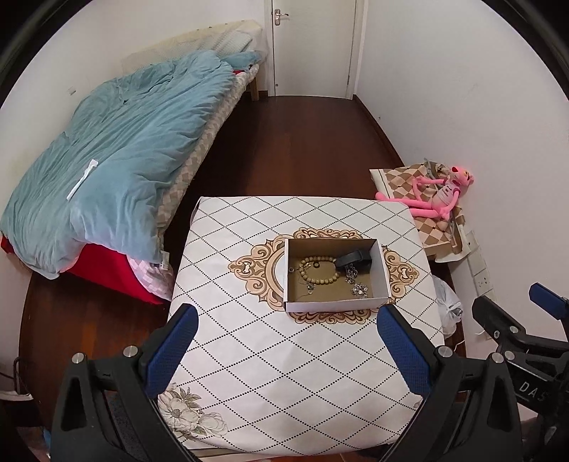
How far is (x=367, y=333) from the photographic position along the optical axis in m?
0.367

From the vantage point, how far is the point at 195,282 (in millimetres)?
424

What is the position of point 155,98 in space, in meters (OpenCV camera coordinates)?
(-0.727, -0.793, 0.857)

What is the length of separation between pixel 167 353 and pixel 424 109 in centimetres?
138.0

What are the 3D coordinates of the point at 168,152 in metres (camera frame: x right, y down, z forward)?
(-0.345, -0.259, 0.534)

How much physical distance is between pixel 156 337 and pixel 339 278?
390 millimetres

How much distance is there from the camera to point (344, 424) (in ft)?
0.892

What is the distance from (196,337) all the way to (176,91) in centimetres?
112.4

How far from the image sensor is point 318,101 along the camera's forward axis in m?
1.953

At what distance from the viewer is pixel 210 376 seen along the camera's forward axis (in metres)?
0.323

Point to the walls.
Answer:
(462, 88)

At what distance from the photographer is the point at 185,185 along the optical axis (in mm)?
641

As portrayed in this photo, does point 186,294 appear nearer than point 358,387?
No

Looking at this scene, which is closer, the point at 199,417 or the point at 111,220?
the point at 199,417

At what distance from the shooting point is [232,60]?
1236mm

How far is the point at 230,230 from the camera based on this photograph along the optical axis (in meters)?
0.496

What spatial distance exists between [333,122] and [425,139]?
0.954m

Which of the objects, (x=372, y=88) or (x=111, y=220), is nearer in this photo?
(x=111, y=220)
